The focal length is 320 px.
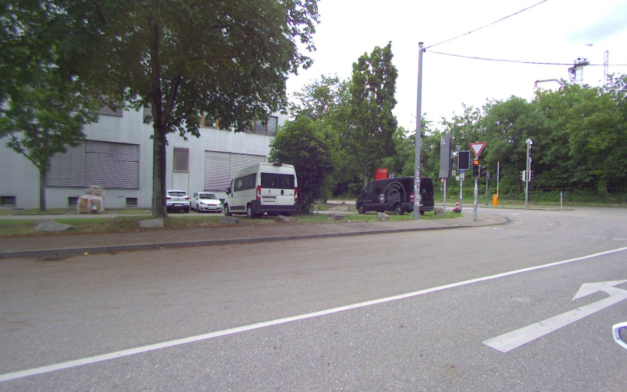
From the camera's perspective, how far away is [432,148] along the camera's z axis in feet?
172

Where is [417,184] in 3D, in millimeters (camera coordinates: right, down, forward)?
(5591, -576, 17312)

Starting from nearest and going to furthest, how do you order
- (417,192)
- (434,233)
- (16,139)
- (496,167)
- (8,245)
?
(8,245)
(434,233)
(417,192)
(16,139)
(496,167)

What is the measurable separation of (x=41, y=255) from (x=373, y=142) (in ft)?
75.0

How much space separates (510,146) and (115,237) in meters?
42.5

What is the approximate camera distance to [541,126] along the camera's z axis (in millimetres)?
39395

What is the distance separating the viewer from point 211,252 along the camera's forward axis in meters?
8.05

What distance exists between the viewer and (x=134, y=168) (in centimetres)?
2575

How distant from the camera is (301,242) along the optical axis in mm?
9686

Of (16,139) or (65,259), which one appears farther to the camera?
(16,139)

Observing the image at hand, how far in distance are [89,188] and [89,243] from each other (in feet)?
56.1

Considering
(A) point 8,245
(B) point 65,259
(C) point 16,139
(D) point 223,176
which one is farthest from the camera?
(D) point 223,176

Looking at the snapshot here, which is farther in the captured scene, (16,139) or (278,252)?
(16,139)

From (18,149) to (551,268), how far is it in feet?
85.8

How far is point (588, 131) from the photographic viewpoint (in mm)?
30868

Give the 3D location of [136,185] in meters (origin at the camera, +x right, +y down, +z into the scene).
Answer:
(-14.13, -0.77, 25.88)

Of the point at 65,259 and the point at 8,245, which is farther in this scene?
the point at 8,245

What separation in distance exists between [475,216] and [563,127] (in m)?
26.1

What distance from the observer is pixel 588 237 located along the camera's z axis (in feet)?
35.5

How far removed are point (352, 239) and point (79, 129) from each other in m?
21.0

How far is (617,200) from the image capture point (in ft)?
103

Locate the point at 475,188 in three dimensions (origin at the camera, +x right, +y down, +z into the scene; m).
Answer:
(22.70, -0.95, 45.13)

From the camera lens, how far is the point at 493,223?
52.7 feet
